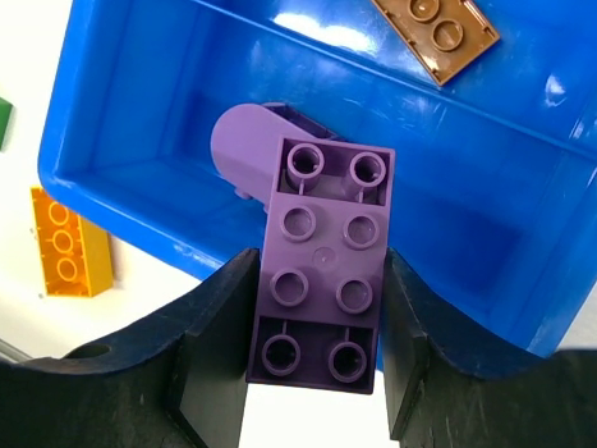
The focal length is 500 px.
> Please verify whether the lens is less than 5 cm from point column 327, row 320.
No.
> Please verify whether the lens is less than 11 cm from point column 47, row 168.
No.
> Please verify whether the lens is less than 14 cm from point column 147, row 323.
Yes.
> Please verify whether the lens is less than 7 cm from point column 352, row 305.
No.
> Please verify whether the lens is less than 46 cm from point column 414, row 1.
Yes.
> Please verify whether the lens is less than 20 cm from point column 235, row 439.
Yes.
